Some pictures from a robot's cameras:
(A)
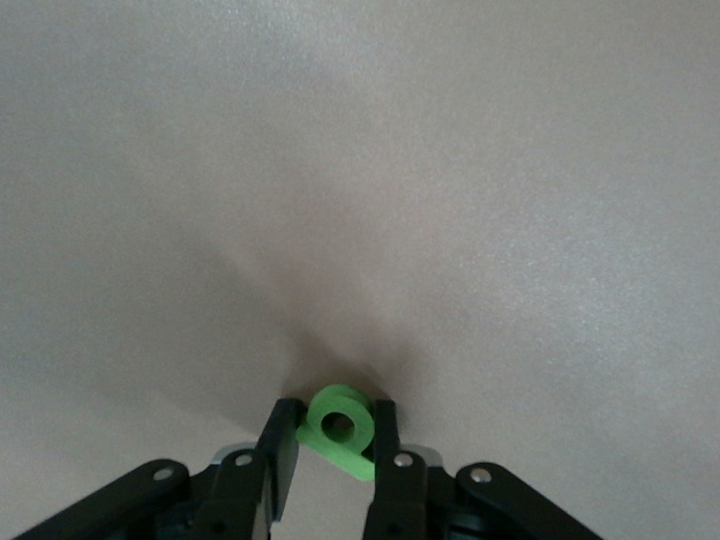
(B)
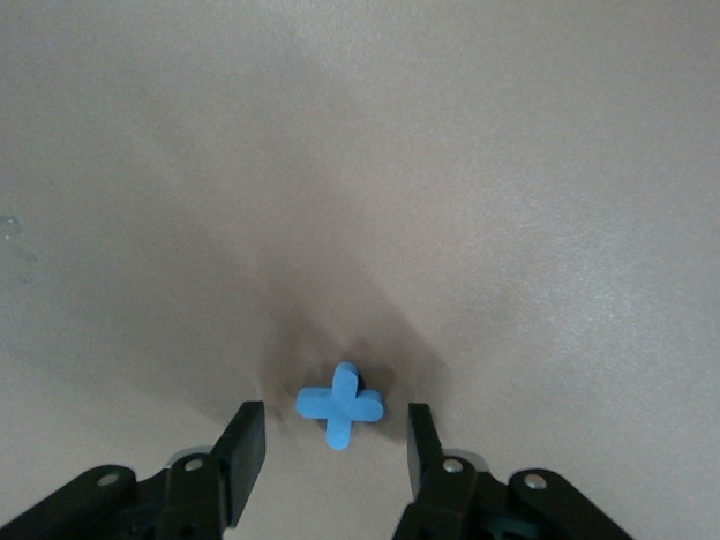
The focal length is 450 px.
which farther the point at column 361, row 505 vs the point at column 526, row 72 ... the point at column 361, row 505
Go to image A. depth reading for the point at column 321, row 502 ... 16.2 cm
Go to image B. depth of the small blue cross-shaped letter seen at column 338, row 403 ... 14.7 cm
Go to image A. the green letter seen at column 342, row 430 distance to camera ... 15.5 cm
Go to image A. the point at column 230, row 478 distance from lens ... 10.8 cm
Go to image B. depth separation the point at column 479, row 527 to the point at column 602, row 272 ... 4.0 cm
